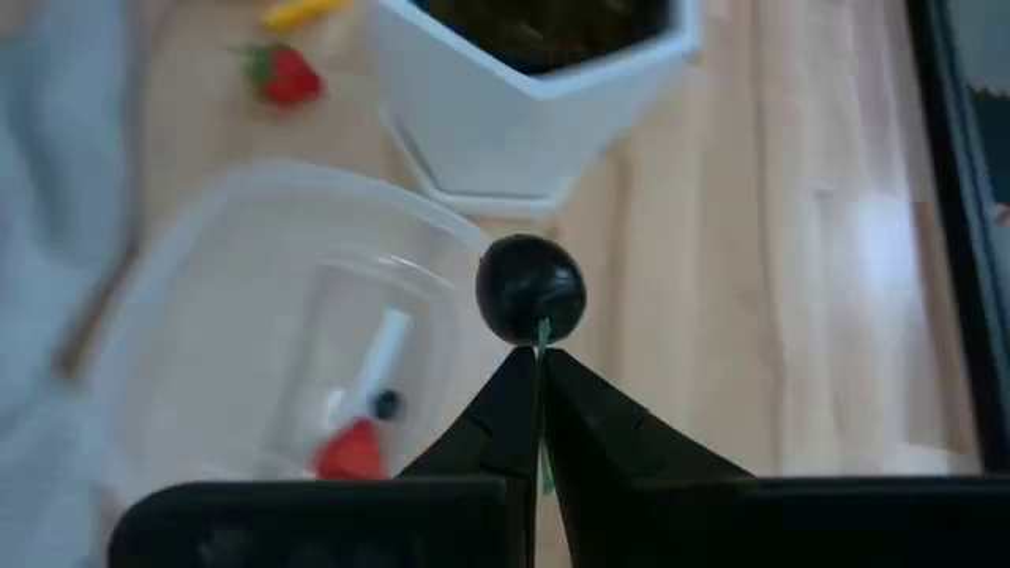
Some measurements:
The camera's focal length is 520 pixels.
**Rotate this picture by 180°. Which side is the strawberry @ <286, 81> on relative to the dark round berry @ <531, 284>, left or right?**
Right.

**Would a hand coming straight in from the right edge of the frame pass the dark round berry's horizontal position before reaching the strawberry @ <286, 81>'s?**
Yes.

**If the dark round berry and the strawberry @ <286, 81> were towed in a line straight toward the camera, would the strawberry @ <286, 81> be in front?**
No.

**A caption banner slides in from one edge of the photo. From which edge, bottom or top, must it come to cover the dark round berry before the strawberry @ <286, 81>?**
Bottom.

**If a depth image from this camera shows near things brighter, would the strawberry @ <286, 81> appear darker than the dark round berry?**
Yes.

